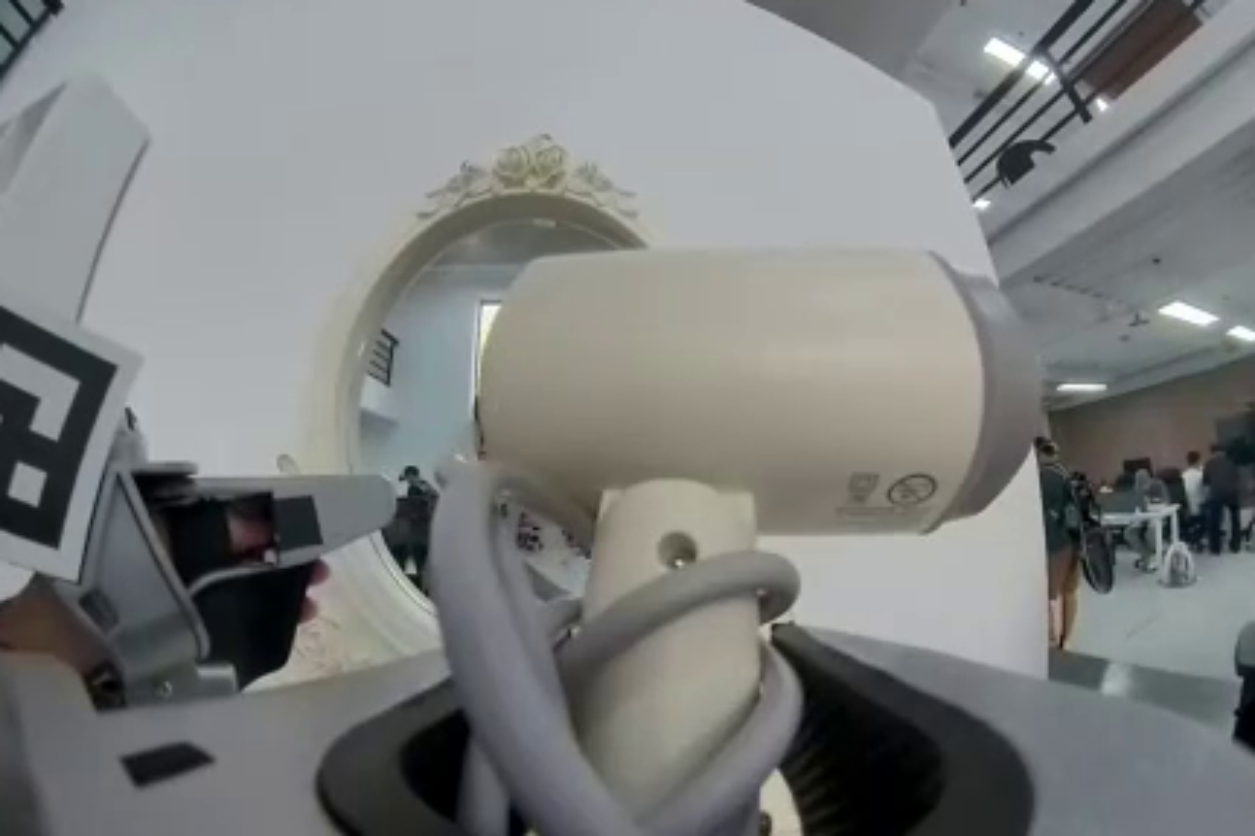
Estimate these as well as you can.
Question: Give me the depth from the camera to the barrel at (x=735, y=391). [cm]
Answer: 9.2 cm

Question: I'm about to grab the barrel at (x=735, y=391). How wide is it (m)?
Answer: 0.066 m

